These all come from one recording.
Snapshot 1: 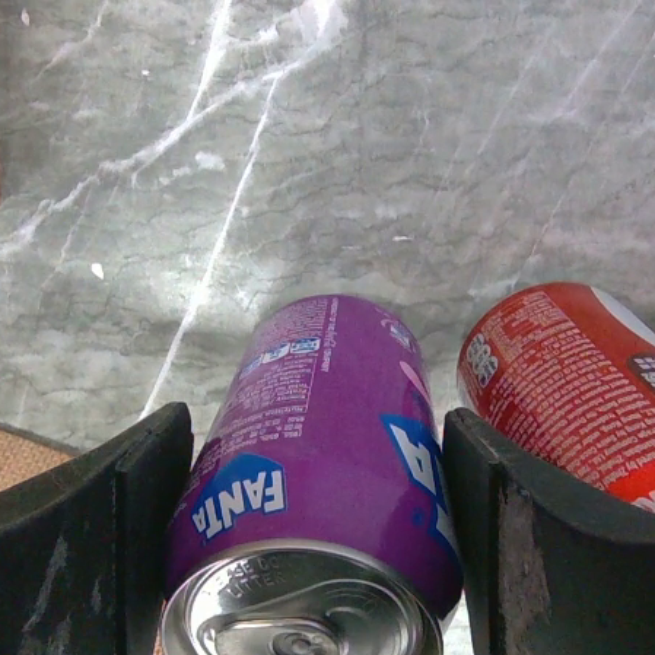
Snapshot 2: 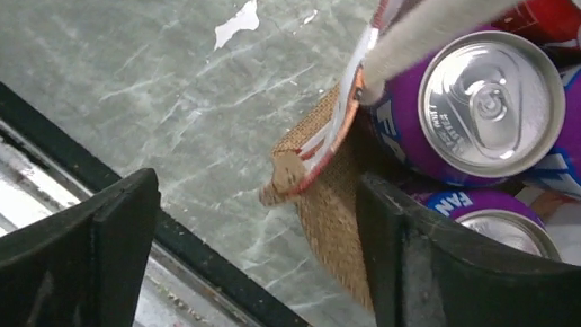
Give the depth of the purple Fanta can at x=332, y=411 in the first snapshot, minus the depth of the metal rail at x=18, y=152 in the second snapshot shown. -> -154 millimetres
